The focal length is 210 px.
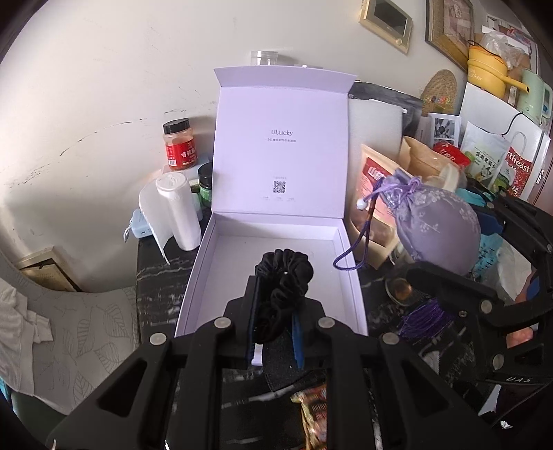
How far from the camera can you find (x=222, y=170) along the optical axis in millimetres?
343

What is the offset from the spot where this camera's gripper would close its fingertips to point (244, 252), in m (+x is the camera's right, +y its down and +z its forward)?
(-0.051, 0.015, 0.235)

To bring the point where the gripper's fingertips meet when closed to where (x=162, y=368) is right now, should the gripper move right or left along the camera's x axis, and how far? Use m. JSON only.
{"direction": "left", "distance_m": 0.036}

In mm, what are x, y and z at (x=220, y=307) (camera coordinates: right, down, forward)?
(-78, 123, 289)

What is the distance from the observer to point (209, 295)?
0.987 ft

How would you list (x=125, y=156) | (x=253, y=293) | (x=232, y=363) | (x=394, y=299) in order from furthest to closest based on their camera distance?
(x=125, y=156)
(x=394, y=299)
(x=253, y=293)
(x=232, y=363)

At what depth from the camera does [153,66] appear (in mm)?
309

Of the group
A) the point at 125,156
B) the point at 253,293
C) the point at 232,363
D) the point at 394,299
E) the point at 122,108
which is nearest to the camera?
the point at 232,363

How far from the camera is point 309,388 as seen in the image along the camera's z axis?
8.22 inches

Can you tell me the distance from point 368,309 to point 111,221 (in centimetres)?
68.2

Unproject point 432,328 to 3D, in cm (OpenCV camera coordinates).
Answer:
(27.1, 17.8, 25.3)

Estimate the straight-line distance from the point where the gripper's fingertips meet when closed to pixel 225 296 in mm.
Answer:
201

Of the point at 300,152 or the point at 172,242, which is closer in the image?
the point at 300,152

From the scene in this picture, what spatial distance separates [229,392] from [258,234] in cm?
26.8

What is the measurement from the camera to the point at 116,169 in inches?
16.53

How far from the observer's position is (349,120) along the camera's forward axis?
326 millimetres

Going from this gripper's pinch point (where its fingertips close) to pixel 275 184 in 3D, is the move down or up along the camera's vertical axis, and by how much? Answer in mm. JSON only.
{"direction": "up", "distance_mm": 99}

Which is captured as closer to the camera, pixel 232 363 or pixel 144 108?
pixel 232 363

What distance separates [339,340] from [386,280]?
1.020 ft

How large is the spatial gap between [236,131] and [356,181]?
0.223 meters

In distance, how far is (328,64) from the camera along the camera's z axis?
43.8cm

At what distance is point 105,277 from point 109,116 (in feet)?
1.943

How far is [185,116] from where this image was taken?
41.9 centimetres

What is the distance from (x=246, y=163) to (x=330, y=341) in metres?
0.315

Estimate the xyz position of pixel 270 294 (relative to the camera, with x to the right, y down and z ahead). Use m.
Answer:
(-0.002, 0.034, 0.099)

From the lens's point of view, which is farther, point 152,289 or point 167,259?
point 167,259

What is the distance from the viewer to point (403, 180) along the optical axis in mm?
111
